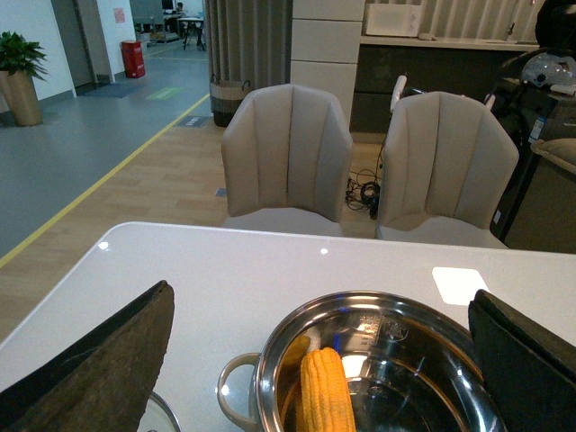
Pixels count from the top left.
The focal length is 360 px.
(1) Work out how much the end effector should move sideways and vertically to point at the pot near <396, 310>.
Solution: Approximately 4.5 inches to the right and 8.7 inches down.
